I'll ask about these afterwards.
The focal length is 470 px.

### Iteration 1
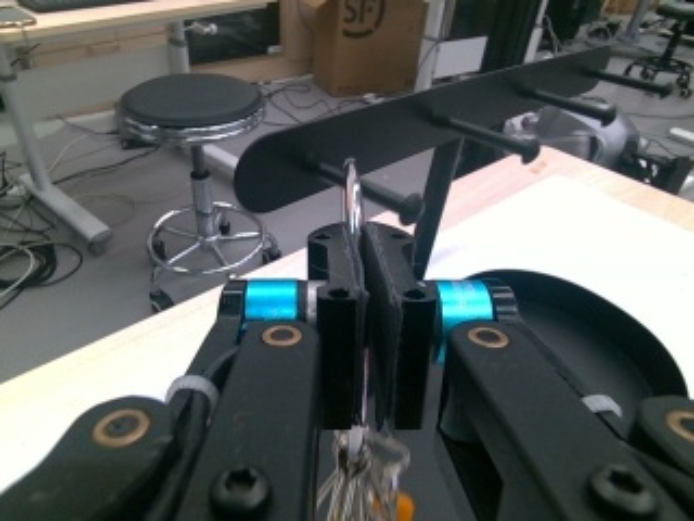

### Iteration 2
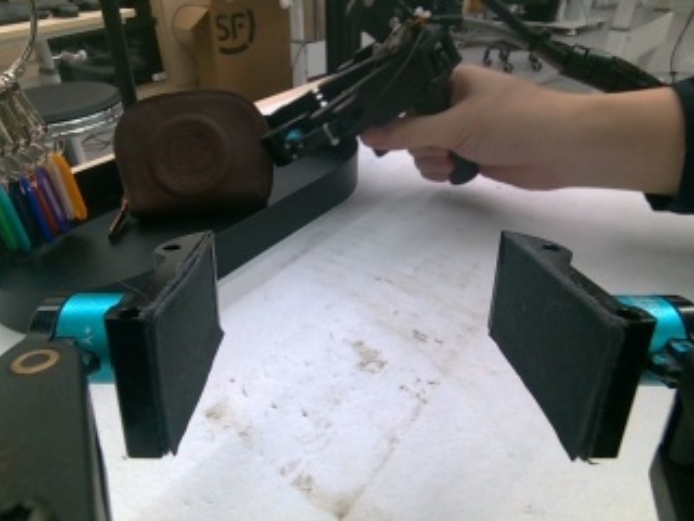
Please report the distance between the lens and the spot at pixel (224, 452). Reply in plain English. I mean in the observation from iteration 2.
The camera is 7.4in from the spot at pixel (224, 452).
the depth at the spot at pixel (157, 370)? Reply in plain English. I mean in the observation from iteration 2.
About 2.9in from the camera.
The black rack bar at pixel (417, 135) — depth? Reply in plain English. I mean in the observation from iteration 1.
Roughly 7.0in from the viewpoint.
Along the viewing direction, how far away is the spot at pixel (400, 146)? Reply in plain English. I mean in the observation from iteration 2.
It's 12.4in away.
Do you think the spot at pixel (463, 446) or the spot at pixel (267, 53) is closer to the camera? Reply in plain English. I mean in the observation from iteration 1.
Closer: the spot at pixel (463, 446)
